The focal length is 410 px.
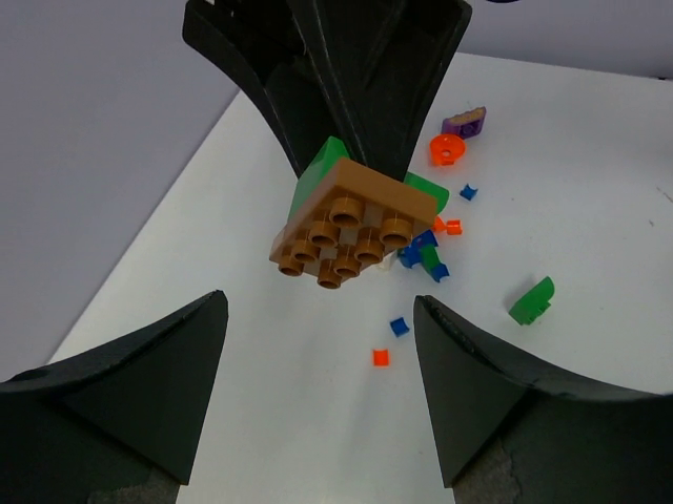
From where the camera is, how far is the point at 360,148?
0.13 meters

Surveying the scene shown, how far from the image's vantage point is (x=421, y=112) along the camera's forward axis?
14.1 cm

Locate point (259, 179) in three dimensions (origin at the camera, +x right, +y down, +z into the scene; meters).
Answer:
(-0.106, -0.105, 0.573)

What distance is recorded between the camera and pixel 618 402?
0.04 meters

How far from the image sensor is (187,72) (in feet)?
1.84

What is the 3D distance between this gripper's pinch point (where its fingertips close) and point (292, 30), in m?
0.12

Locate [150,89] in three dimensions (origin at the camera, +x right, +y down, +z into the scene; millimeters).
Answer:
(-229, -205, 507)

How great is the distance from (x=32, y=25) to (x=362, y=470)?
502 mm

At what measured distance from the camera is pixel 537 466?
62 millimetres

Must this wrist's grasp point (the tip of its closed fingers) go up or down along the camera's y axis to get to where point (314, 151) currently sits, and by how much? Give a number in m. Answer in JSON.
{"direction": "up", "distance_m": 0.060}

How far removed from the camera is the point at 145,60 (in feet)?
1.60

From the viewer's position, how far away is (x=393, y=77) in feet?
0.47

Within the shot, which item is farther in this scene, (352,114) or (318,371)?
(318,371)

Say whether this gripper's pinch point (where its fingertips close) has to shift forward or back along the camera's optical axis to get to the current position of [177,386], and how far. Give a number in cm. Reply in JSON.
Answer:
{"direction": "back", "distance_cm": 4.3}

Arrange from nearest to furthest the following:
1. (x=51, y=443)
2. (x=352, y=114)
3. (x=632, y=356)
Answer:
(x=51, y=443) → (x=352, y=114) → (x=632, y=356)

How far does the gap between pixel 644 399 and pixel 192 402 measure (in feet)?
0.36

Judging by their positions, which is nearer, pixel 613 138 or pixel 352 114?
pixel 352 114

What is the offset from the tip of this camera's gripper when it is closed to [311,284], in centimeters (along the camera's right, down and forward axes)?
(-2.1, 1.7, 33.1)

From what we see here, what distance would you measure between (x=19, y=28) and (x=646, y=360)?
65.8cm

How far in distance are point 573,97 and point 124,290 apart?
2.204 feet

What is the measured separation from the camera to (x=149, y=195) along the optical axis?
21.79 inches

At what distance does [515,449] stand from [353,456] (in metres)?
0.35

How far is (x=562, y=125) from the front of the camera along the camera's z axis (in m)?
0.57

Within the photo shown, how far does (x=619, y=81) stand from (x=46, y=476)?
768 millimetres

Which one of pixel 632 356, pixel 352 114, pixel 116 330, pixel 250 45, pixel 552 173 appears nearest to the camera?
pixel 352 114

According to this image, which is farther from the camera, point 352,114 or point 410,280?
point 410,280

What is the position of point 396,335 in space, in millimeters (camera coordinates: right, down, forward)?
(66, 86, 437)
